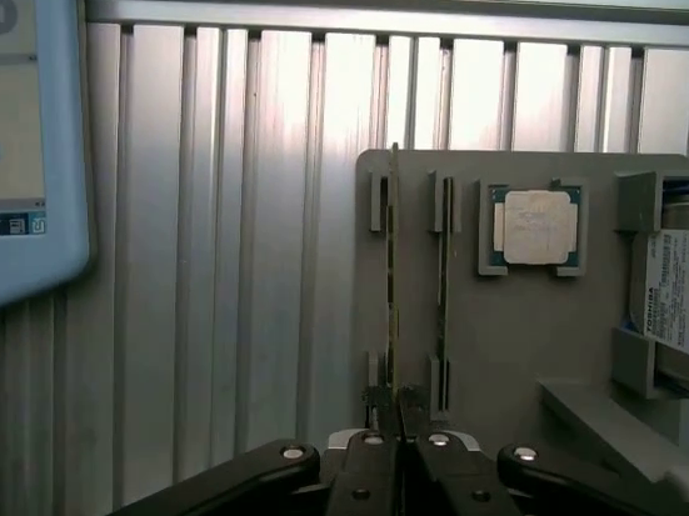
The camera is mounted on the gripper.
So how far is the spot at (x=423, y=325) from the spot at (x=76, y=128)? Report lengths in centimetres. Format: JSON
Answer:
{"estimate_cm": 23.2}
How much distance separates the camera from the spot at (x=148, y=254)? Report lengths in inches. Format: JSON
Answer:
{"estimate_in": 12.3}
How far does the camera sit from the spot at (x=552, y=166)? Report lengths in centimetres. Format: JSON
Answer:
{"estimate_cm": 29.5}
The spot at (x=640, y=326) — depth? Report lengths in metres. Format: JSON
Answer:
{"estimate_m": 0.279}
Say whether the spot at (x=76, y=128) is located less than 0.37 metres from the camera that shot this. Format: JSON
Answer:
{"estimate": true}
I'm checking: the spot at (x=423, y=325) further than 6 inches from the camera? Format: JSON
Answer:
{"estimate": true}
